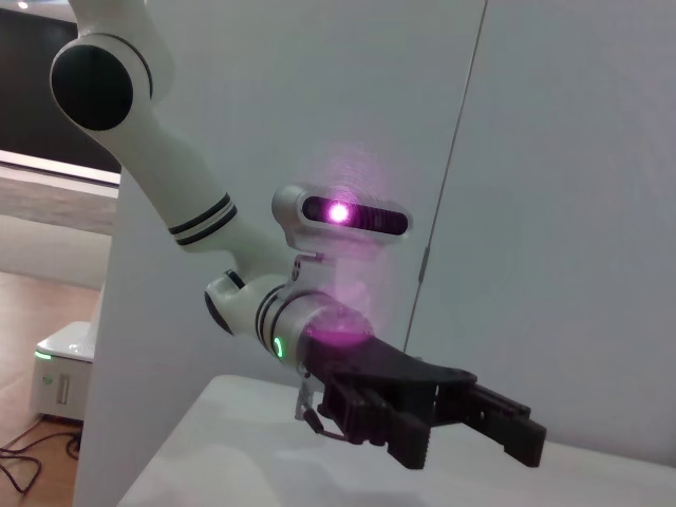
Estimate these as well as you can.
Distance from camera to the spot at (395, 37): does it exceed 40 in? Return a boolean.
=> false
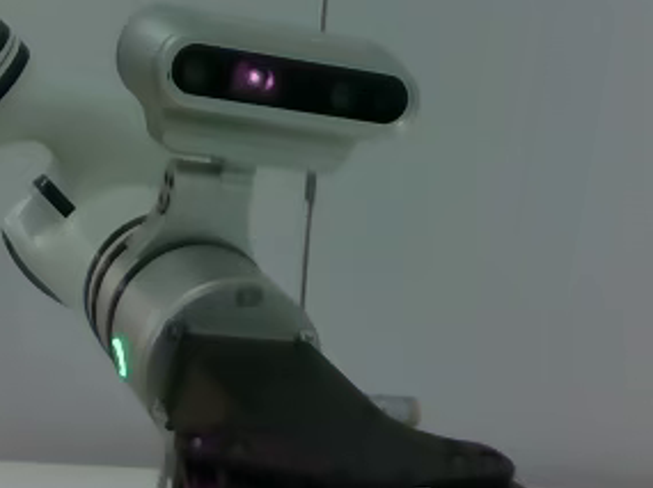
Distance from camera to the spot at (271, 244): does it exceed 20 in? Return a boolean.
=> true
